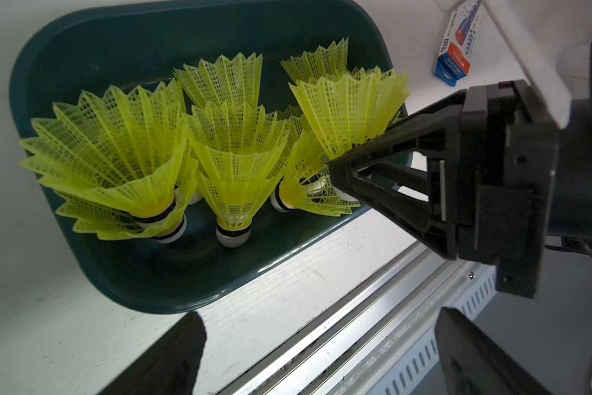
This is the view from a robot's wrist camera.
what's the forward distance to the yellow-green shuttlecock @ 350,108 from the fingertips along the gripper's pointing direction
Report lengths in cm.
approx. 9.5 centimeters
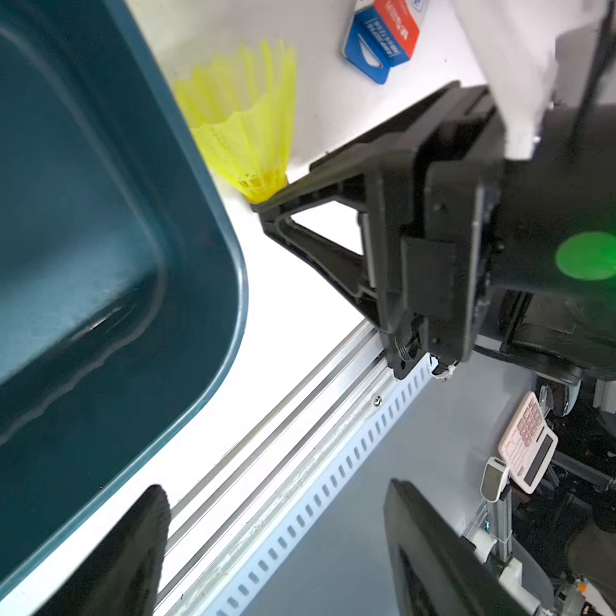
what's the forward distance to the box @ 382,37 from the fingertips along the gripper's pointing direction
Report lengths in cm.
approx. 20.3 centimeters
